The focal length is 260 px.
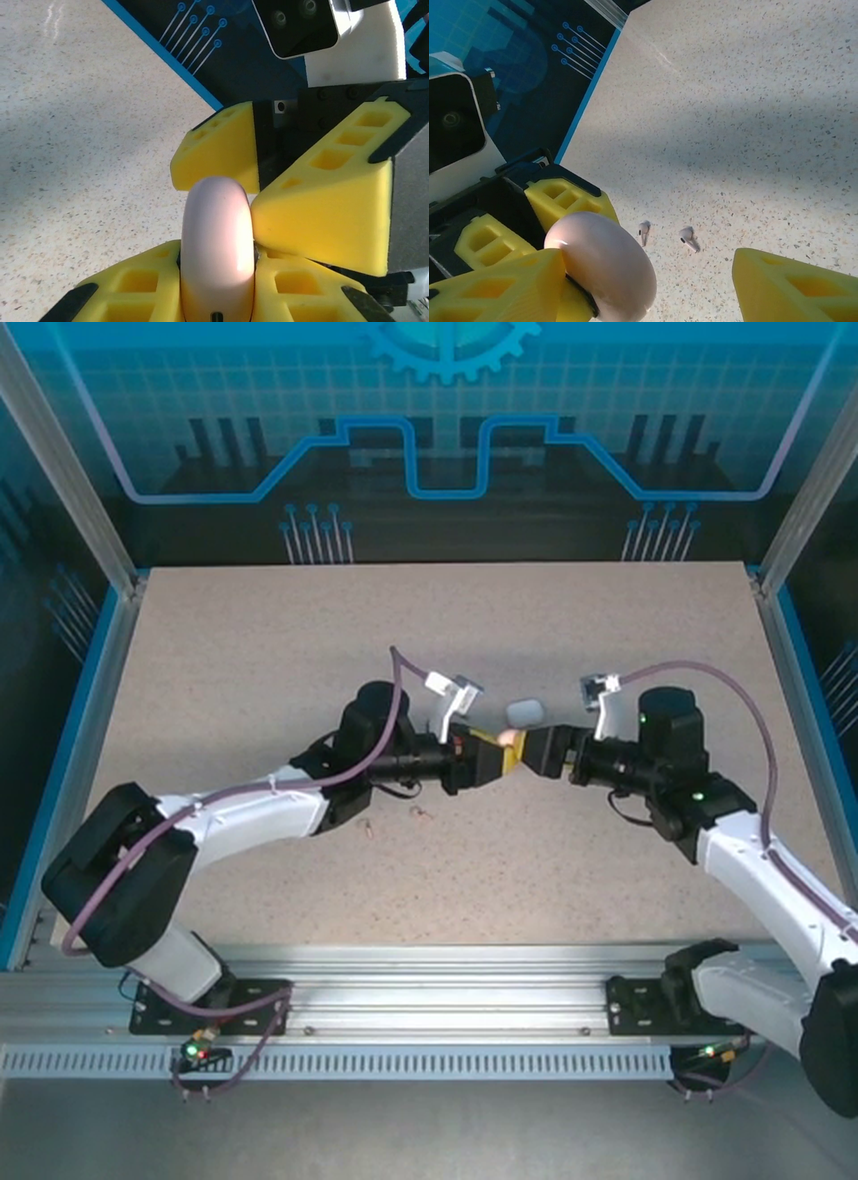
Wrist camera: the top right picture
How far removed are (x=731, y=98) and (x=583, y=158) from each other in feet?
1.270

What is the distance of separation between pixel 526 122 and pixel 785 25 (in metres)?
0.651

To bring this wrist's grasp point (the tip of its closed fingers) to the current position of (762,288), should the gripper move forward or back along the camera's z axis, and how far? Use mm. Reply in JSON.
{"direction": "back", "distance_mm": 22}

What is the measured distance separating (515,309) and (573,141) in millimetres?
682

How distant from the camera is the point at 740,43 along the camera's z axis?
385mm

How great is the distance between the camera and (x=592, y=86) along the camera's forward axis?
79.5cm

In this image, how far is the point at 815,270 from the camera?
0.234ft

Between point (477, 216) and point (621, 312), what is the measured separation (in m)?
0.077

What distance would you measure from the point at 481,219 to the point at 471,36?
70.5 centimetres

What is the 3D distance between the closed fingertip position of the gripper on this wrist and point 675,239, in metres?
0.253

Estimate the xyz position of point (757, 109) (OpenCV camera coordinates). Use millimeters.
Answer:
(138, -67, 321)

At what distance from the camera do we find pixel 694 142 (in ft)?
1.239

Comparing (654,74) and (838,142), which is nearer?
(838,142)

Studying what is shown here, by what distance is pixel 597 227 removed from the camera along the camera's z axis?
9.2 cm

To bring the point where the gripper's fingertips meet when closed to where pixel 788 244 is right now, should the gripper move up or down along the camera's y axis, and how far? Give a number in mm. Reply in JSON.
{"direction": "down", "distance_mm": 40}

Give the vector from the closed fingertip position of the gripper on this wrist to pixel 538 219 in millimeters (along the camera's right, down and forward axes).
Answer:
(-57, -6, 45)

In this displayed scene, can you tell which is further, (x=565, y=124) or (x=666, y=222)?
(x=565, y=124)

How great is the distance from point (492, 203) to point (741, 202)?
24.1 cm

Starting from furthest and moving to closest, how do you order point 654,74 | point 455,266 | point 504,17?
point 504,17
point 654,74
point 455,266

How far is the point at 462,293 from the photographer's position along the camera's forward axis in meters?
0.064

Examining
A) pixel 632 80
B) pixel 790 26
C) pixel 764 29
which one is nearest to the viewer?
pixel 790 26

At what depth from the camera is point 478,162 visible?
14.4cm

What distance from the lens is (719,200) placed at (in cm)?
31.1

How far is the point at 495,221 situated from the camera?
0.376 feet

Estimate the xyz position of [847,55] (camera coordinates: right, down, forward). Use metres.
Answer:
(0.208, -0.111, 0.265)

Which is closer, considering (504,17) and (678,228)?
(678,228)

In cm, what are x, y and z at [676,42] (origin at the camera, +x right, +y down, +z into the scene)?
(6.3, -24.1, 52.1)
